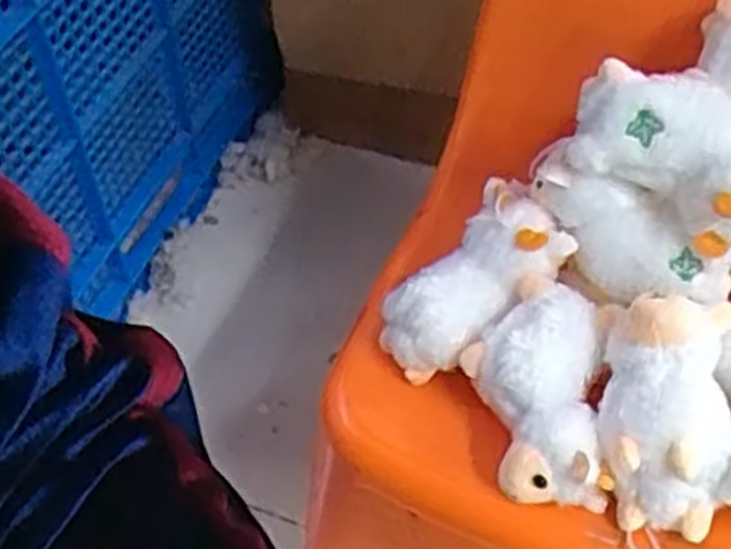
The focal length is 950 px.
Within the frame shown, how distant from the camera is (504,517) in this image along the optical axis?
531 millimetres

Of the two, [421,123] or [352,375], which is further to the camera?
[421,123]

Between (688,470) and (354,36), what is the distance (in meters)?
0.59

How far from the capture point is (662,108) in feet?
1.66

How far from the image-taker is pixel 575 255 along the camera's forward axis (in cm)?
56.5

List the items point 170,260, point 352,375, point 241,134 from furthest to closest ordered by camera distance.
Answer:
point 241,134
point 170,260
point 352,375

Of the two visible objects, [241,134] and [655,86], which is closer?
[655,86]

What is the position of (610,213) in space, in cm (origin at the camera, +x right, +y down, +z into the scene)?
(13.9, -3.4, 54.0)

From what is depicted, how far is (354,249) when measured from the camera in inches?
40.51

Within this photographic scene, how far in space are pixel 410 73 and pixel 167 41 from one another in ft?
0.80

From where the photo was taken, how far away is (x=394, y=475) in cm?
55.2

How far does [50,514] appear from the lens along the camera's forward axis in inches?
12.36

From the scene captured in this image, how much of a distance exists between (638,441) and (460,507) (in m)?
0.11

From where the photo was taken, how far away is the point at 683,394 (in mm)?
489

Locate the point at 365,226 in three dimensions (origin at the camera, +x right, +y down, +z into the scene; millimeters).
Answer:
(0, -52, 1031)

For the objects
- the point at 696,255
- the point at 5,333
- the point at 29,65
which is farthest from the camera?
the point at 29,65

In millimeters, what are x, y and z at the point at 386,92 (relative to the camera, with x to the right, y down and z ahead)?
(23, -201, 1052)

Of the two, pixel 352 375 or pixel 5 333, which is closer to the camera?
pixel 5 333

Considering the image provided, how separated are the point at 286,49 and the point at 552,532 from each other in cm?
65.1

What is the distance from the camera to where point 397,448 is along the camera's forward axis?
0.55m

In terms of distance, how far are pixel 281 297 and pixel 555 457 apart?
1.849 feet

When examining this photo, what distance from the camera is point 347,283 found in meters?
1.01

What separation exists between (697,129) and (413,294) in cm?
17.8
